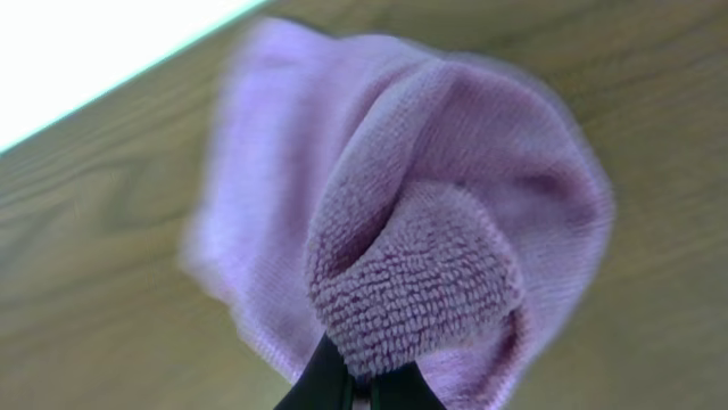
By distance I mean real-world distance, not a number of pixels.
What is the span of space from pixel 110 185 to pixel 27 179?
0.085 m

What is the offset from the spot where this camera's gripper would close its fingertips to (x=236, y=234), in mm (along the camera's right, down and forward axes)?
(-78, -16, 136)

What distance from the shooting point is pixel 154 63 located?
27.9cm

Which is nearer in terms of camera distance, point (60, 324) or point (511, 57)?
point (511, 57)

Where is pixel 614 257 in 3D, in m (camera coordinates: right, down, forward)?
(0.128, 0.028, 0.185)

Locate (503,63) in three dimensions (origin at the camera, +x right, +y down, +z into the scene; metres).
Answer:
(0.082, -0.081, 0.212)

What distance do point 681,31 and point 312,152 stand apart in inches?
8.19

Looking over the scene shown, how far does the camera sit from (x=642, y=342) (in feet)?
0.580

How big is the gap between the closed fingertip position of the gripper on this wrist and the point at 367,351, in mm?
28

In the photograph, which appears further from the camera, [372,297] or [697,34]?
[697,34]

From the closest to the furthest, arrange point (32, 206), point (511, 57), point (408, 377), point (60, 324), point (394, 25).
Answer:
point (408, 377) → point (511, 57) → point (394, 25) → point (60, 324) → point (32, 206)

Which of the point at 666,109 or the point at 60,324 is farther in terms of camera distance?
the point at 60,324

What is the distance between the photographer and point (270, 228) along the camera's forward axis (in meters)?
0.223

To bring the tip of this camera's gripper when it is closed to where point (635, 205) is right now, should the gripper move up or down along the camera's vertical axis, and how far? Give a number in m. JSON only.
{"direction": "up", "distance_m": 0.034}

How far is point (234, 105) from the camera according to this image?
0.250 meters

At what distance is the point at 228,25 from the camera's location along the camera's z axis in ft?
0.874

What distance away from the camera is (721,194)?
0.177 meters

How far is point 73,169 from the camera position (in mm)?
283

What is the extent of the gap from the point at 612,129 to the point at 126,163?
0.316 metres

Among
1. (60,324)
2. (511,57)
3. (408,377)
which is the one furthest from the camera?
(60,324)

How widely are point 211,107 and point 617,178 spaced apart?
0.833 feet

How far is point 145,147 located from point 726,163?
349 millimetres

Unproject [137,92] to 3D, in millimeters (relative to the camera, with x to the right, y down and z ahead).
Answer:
(-170, -84, 279)

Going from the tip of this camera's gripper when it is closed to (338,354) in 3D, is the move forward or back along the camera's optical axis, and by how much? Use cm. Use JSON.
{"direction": "back", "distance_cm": 2.7}

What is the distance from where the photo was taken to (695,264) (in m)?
0.176

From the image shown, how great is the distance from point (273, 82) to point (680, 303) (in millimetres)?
256

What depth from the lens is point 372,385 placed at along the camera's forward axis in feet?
0.195
